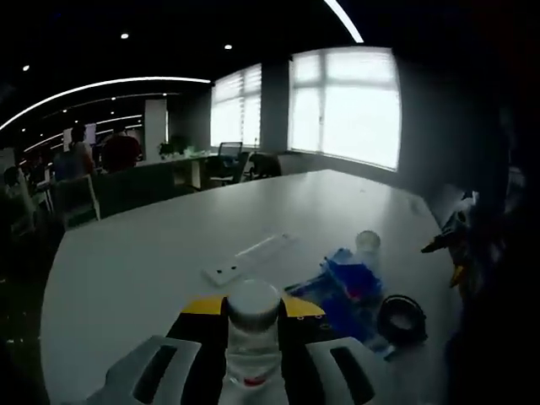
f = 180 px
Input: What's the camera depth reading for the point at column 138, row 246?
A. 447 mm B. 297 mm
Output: A
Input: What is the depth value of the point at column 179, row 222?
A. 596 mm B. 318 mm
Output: A
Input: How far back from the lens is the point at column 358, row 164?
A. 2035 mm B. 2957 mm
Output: A
